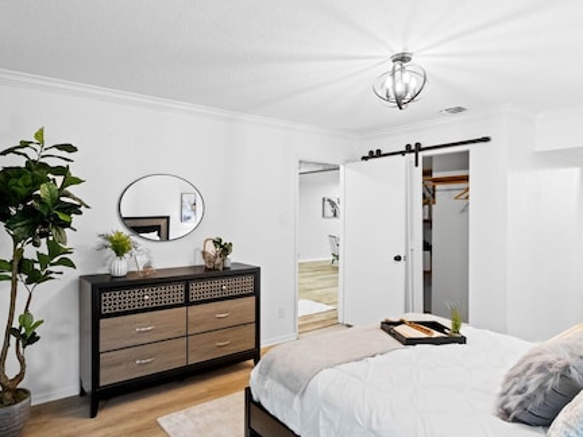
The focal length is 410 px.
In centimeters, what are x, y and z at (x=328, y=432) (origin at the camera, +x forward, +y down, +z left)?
(187, 97, -16)

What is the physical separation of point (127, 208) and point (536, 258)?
4.07 metres

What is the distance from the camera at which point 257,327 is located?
3.69 metres

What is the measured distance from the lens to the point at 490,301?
13.7 feet

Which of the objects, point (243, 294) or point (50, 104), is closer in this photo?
point (50, 104)

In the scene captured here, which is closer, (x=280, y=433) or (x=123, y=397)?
(x=280, y=433)

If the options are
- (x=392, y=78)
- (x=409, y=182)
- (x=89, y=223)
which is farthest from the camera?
(x=409, y=182)

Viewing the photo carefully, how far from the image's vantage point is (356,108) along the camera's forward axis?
402 centimetres

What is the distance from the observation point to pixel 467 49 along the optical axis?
8.63ft

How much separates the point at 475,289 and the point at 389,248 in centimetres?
93

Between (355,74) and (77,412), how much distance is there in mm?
3206

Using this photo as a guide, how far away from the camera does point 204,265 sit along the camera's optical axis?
12.3 feet

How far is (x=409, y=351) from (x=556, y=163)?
137 inches

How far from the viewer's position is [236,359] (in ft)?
11.6

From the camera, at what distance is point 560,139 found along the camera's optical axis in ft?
14.2

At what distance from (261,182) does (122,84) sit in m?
1.76

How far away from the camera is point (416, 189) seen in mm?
4664

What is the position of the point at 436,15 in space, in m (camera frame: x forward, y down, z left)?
(2.17, -1.04, -0.73)

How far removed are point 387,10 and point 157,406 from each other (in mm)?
2981

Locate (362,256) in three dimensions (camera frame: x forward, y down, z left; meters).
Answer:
(5.03, 0.46, -0.83)

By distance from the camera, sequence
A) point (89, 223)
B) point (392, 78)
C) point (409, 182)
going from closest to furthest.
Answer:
point (392, 78)
point (89, 223)
point (409, 182)

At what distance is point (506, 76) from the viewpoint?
3187 mm
